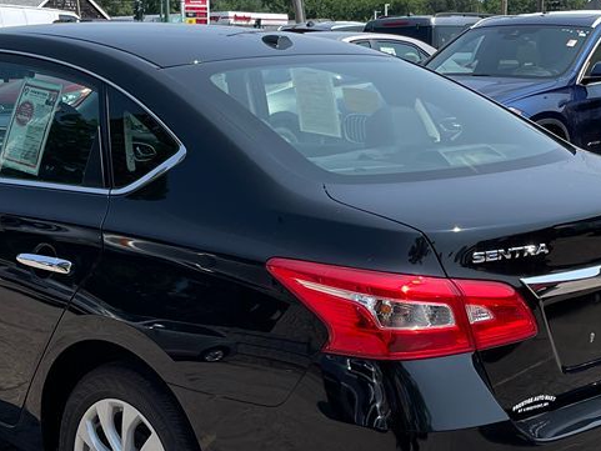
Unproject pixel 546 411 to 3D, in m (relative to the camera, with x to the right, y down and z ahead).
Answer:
(0.63, 0.48, 2.95)

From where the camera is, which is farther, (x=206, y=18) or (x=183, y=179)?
(x=206, y=18)

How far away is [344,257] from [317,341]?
22cm

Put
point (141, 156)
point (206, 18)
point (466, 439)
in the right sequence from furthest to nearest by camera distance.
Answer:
point (206, 18)
point (141, 156)
point (466, 439)

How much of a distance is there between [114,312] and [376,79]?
1359 mm

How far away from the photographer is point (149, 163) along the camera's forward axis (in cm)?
337

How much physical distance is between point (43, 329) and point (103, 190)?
1.59 ft

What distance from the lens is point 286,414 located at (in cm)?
285

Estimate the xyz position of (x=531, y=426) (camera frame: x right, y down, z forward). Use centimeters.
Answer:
(58, 51, 289)

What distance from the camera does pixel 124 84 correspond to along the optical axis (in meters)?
3.54

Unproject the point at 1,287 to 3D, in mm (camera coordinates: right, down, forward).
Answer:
(-989, 205, 3653)

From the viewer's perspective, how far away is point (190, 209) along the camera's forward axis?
316cm

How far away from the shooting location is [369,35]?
615 inches

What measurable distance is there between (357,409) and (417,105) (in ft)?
4.94

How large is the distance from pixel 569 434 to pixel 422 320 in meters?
0.54

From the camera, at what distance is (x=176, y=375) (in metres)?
3.06

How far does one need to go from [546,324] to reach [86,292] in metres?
1.33

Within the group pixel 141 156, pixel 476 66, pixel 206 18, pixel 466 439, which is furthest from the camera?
pixel 206 18

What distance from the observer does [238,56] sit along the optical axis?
3.81 metres

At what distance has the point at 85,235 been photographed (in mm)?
3380

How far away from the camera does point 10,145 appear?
3.84m

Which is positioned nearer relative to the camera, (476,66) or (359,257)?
(359,257)

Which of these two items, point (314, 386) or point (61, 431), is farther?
point (61, 431)
